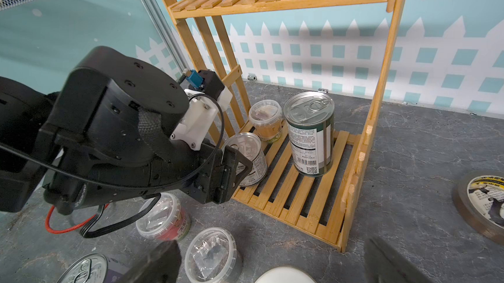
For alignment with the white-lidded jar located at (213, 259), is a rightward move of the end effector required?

no

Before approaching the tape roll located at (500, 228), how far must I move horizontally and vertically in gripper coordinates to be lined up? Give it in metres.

0.301 meters right, then 0.121 meters down

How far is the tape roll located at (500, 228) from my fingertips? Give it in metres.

around 0.347 meters

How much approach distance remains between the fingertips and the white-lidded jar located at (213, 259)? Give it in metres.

around 0.109 meters

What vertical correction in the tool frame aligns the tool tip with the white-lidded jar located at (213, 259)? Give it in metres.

0.161 meters down

